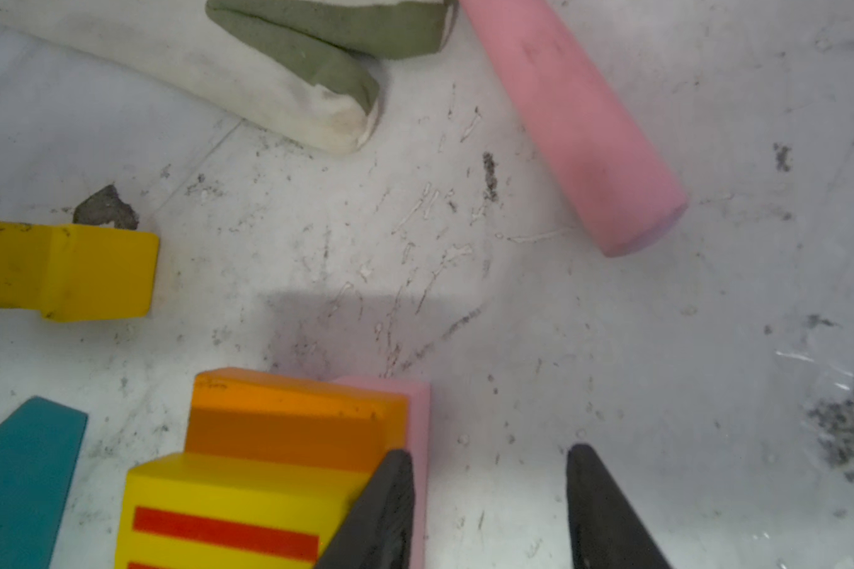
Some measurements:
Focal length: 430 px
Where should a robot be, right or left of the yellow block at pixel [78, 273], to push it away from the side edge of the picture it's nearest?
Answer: Left
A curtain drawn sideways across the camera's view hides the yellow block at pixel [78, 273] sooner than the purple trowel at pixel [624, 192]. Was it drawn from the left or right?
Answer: Left
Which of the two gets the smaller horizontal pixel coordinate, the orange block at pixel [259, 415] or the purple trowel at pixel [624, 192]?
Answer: The orange block
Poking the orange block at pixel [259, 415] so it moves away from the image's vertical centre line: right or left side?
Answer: Right
